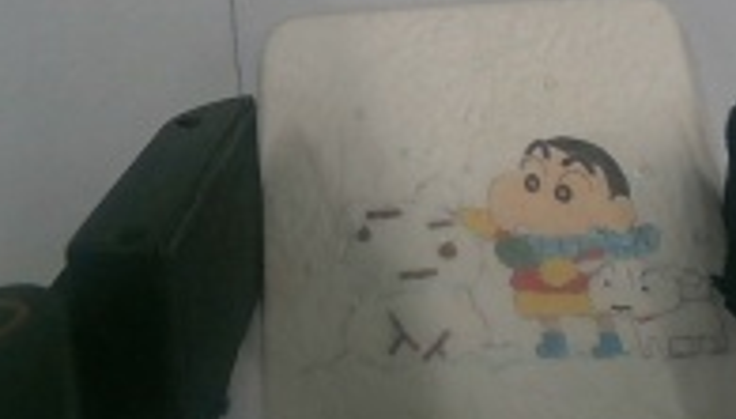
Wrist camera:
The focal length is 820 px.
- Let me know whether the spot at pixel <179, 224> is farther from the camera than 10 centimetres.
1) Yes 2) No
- 2) No
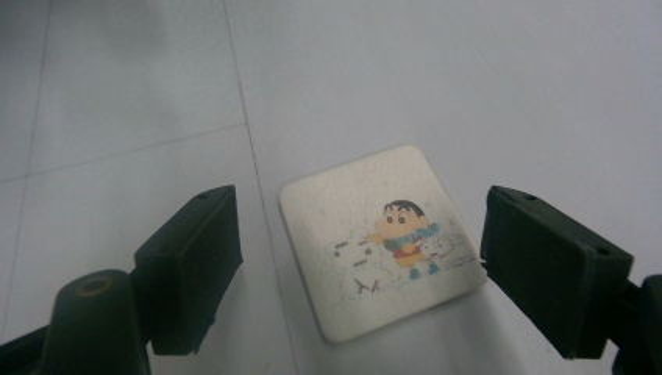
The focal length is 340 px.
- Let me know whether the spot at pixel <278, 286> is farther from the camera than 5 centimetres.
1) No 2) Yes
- 2) Yes
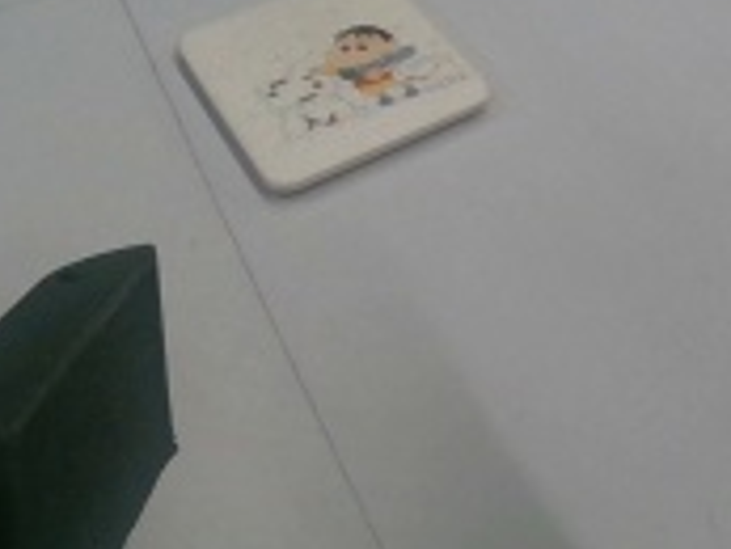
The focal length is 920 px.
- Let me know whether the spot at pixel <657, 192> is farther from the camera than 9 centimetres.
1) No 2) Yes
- 2) Yes
